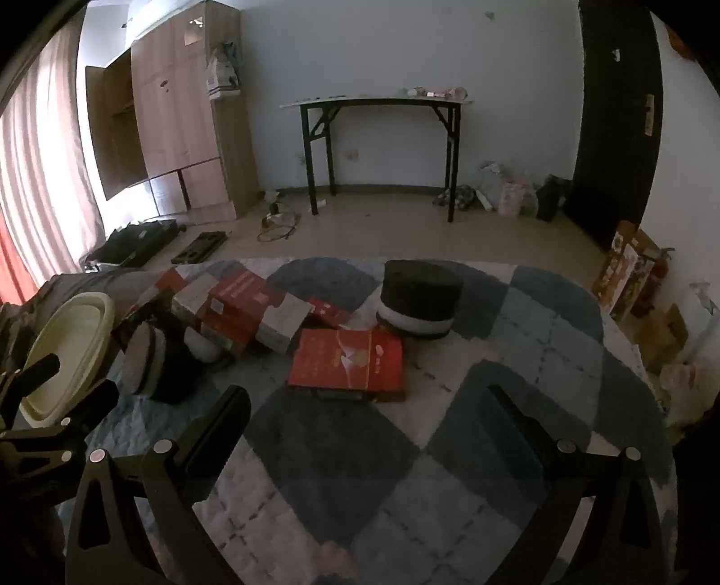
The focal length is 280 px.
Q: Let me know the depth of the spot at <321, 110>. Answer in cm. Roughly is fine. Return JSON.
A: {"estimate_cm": 155}
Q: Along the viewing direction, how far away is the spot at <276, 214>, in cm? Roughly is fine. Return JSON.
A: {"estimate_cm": 173}
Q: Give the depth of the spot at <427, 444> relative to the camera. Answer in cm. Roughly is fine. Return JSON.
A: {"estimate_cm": 20}
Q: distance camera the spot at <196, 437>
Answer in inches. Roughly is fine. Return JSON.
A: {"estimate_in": 3}
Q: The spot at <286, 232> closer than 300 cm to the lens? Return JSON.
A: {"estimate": true}
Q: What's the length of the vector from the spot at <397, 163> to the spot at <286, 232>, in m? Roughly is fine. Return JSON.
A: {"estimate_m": 0.94}
